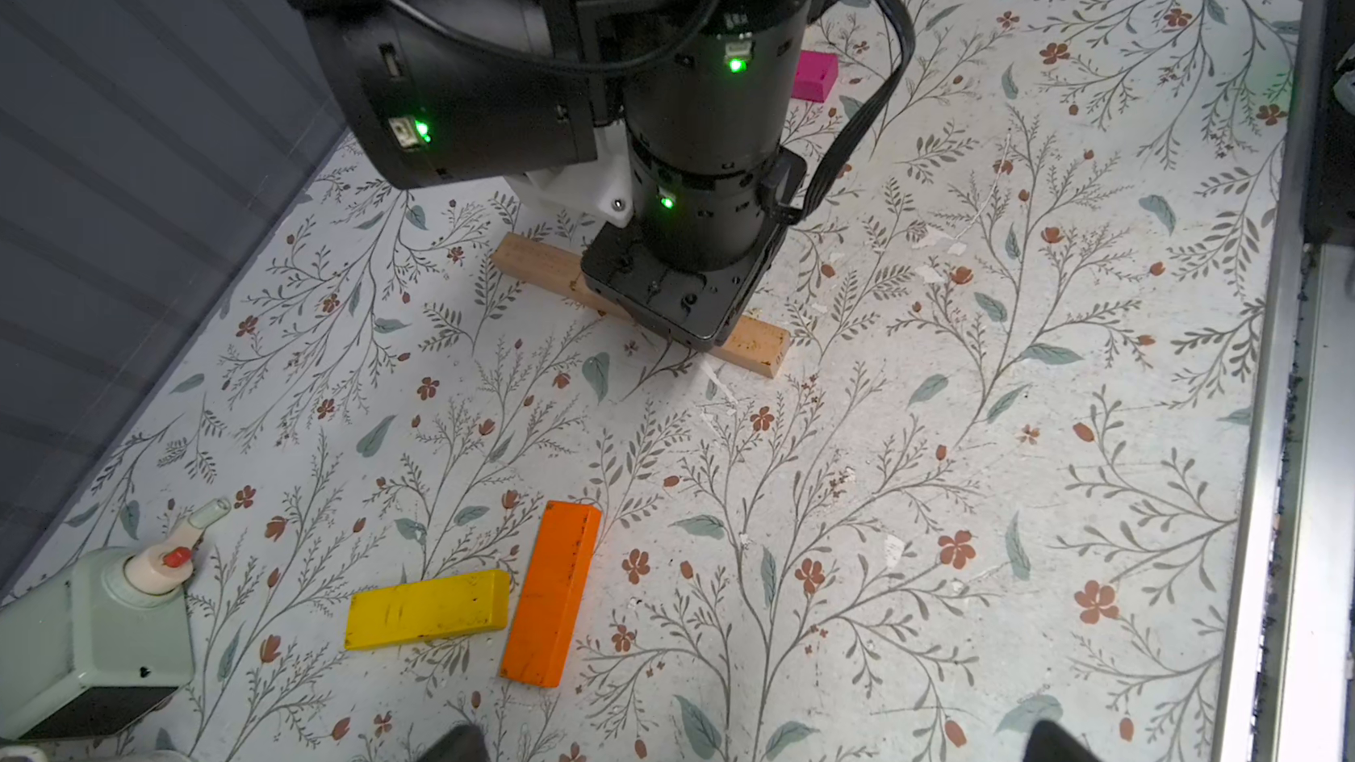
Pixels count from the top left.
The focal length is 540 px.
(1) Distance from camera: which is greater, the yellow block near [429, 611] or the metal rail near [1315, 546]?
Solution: the yellow block
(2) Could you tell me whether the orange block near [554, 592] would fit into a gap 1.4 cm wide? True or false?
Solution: false
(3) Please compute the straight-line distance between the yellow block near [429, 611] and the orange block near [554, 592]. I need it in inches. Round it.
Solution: approx. 3 in
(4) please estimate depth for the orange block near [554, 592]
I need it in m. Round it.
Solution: approx. 0.29 m
